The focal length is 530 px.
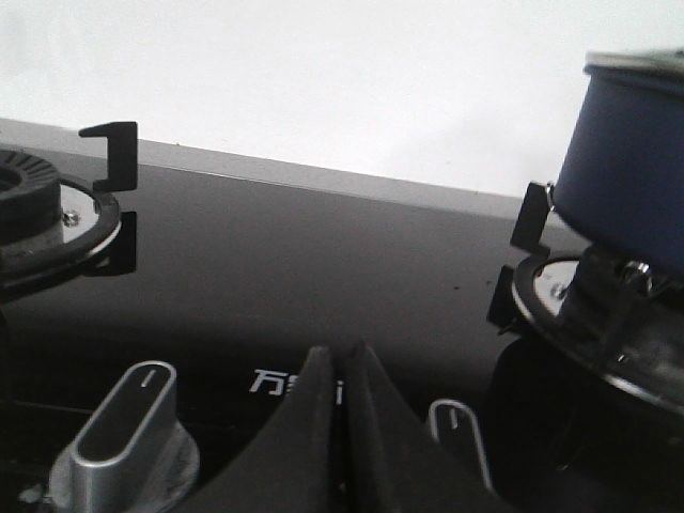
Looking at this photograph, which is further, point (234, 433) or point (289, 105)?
point (289, 105)

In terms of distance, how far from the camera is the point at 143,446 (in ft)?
0.478

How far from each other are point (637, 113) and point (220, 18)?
39.2 centimetres

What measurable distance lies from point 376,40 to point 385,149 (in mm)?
108

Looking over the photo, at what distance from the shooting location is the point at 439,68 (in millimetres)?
524

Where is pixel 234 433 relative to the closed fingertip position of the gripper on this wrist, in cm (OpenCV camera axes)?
(-4.1, 4.4, 8.9)

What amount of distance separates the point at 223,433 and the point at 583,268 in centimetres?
23.7

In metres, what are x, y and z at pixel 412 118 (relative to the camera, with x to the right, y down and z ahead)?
(0.071, -0.121, 0.543)

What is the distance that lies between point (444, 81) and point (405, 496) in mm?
509

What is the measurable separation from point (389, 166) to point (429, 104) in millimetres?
75

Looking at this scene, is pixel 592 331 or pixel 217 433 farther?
pixel 592 331

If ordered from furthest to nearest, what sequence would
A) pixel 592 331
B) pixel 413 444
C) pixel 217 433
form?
pixel 592 331 > pixel 217 433 > pixel 413 444

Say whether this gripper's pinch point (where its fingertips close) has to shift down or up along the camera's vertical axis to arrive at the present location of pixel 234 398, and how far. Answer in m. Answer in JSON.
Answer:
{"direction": "down", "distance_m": 0.035}

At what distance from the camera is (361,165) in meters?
0.563

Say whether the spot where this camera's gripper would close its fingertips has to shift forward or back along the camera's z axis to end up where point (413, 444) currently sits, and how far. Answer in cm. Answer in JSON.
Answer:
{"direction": "back", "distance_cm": 4.0}

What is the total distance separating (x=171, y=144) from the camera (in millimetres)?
557

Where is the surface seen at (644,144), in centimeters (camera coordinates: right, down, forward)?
(14.2, -4.3, 25.0)

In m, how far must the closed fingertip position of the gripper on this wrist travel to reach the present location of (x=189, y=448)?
0.078

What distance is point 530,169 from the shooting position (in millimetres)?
560

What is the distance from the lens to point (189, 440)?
0.171 meters

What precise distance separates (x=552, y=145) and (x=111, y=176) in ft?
1.385

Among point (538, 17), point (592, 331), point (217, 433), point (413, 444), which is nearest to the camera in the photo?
point (413, 444)

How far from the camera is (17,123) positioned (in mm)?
545

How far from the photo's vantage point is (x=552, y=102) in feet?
1.751

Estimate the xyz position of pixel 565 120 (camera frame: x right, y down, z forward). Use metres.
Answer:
(0.227, -0.117, 0.540)

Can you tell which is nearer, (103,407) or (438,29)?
(103,407)

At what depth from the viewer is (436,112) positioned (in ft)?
1.771
